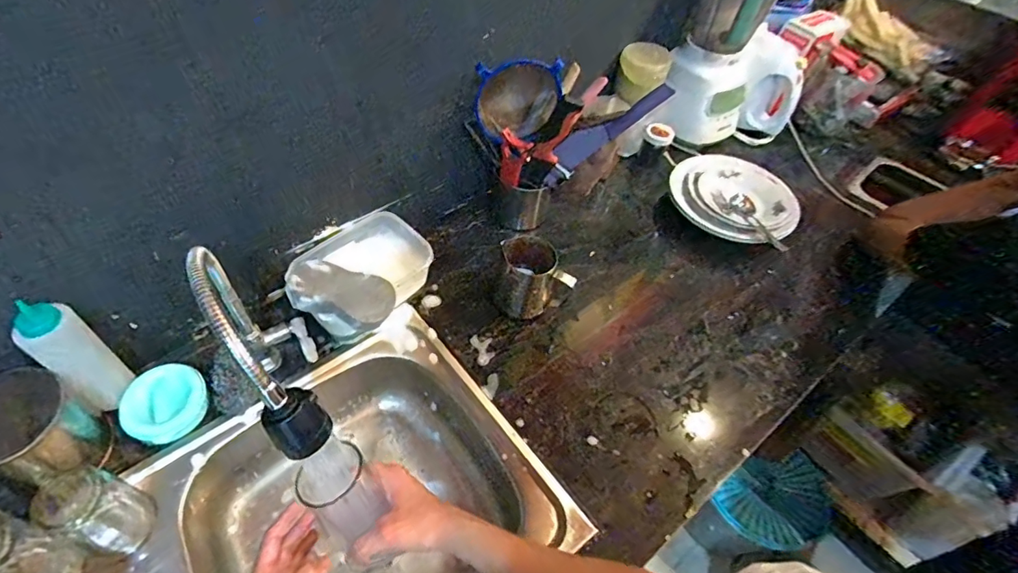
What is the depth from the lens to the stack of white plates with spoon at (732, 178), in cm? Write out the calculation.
Edges: (669, 174), (798, 224)
Physical span parallel to the image plane ≈ 25.5 cm
Apparent span = √((798 − 669)² + (224 − 174)²) = 138 px
Focal length ≈ 490 px
Depth = focal length × physical span / apparent span = 490 × 25.5 / 138 = 90.5 cm
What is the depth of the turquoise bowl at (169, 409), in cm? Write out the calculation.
Edges: (119, 403), (209, 403)
Physical span parallel to the image plane ≈ 12.2 cm
Apparent span = 209 − 119 = 90 px
Depth = focal length × physical span / apparent span = 490 × 12.2 / 90 = 66.4 cm
